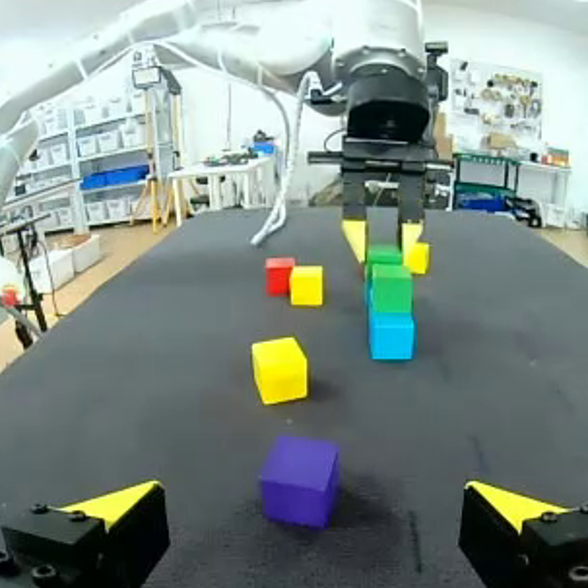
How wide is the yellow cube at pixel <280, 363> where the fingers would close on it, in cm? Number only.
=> 3.1
